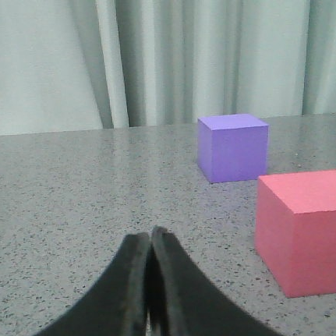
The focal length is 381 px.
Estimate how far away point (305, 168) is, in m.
0.439
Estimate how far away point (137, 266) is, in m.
0.095
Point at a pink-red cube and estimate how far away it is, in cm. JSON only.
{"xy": [321, 231], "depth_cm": 22.3}
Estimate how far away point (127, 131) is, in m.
0.631
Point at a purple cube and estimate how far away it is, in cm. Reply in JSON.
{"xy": [234, 147], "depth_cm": 39.9}
